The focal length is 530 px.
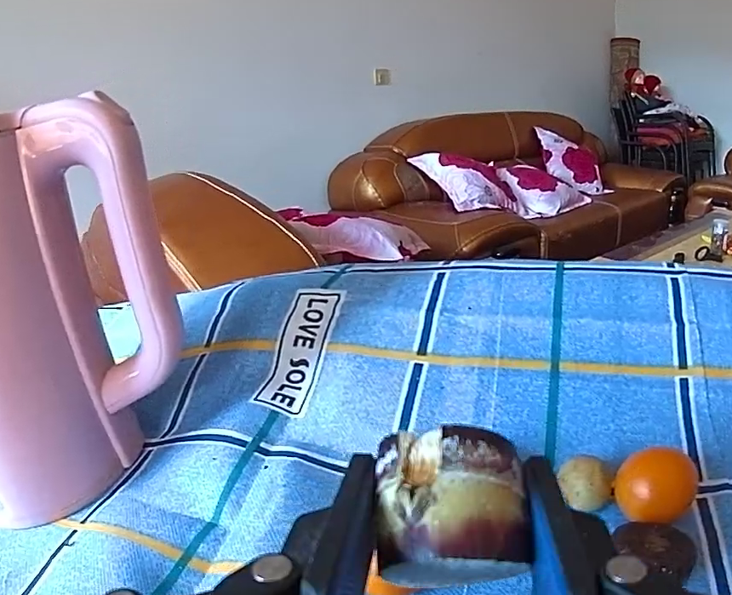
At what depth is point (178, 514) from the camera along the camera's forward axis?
0.772ft

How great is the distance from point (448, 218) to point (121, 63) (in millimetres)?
1508

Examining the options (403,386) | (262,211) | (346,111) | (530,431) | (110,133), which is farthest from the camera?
(346,111)

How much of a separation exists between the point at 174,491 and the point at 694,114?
4412mm

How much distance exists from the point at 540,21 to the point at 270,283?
3.606m

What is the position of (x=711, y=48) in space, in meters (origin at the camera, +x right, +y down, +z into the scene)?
(2.610, -2.070, 3.102)

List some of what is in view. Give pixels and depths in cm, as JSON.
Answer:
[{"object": "pink kettle", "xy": [12, 309], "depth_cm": 22.0}, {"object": "blue checked tablecloth", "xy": [636, 343], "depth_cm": 27.6}]

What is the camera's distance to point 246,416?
292 mm

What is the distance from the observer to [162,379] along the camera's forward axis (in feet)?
0.875

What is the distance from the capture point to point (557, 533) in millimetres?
77

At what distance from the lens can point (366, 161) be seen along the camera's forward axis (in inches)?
95.27

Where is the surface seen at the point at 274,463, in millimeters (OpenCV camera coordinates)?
(-49, 85, 259)

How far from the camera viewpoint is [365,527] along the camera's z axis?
0.090m

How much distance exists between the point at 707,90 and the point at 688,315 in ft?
13.750

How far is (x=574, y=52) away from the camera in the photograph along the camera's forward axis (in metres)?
3.405

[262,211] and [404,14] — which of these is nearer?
[262,211]

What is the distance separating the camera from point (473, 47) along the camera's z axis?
2.872 m

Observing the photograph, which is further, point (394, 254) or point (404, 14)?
point (404, 14)
